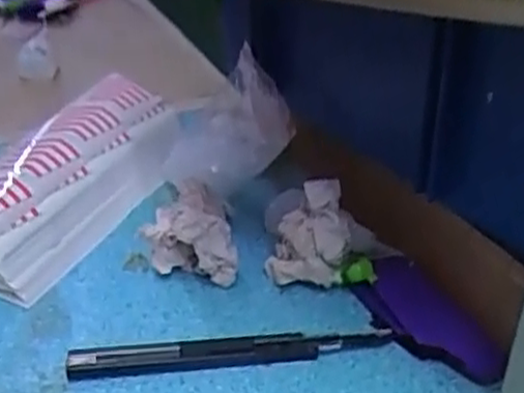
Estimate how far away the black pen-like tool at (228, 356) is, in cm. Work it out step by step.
Edge pixels: (66, 366), (386, 338)
Actual span across the line of sight ≈ 15.9 cm
Span in pixels = √((386 − 66)² + (366 − 338)²) = 321 px
Focal length ≈ 770 px
Distance = focal length × actual span ÷ span in pixels = 770 × 15.9 ÷ 321 = 38.1 cm
